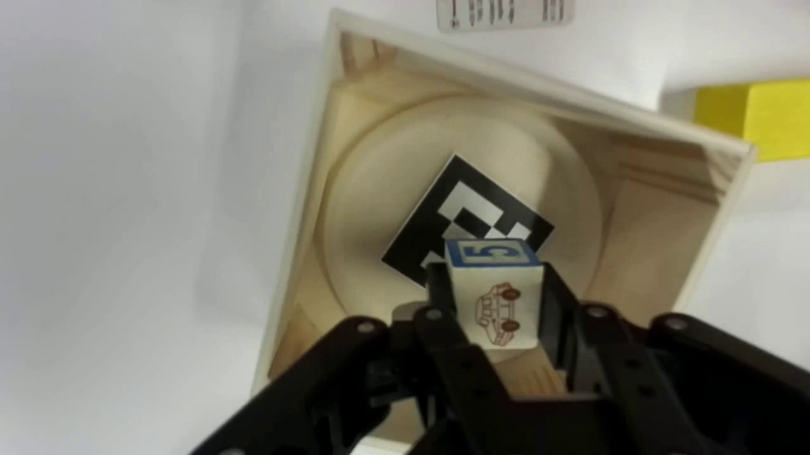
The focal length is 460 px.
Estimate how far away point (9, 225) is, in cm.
18.7
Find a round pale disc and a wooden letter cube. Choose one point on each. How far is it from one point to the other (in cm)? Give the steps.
Round pale disc: pixel (380, 170), depth ≈ 18.3 cm
Wooden letter cube: pixel (497, 309), depth ≈ 14.9 cm
Difference in the image plane ≈ 6.3 cm
Depth difference = 18.3 - 14.9 = 3.4 cm
Total distance = √(difference in the image plane² + depth difference²) = √(6.3² + 3.4²) = 7.2 cm
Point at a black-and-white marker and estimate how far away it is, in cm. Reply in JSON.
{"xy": [437, 217], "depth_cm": 18.8}
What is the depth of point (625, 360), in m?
0.098
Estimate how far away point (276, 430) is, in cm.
8.6
